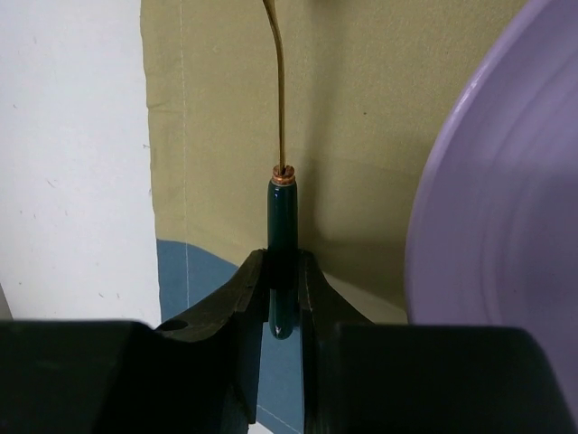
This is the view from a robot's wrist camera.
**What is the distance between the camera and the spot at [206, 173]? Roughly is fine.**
Around 17 centimeters

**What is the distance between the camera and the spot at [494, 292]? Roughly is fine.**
Around 11 centimeters

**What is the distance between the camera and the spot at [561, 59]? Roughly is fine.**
Around 8 centimeters

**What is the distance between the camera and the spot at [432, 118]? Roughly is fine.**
Around 11 centimeters

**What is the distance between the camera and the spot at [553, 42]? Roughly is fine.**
Around 8 centimeters

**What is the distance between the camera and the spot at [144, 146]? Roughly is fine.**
Around 19 centimeters

